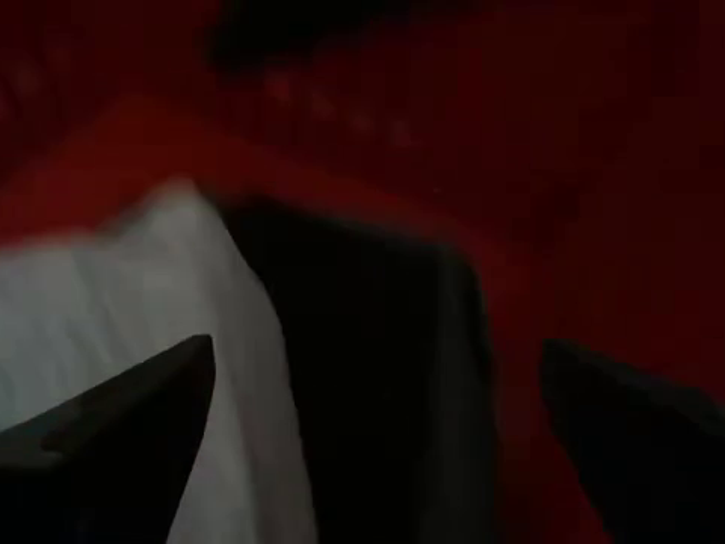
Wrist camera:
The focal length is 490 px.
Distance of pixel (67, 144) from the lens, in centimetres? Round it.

36

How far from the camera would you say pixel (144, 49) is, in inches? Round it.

14

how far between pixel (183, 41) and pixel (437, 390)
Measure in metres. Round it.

0.30

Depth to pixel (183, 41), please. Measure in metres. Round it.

0.35

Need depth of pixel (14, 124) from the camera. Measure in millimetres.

319

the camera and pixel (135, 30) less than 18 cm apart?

No.

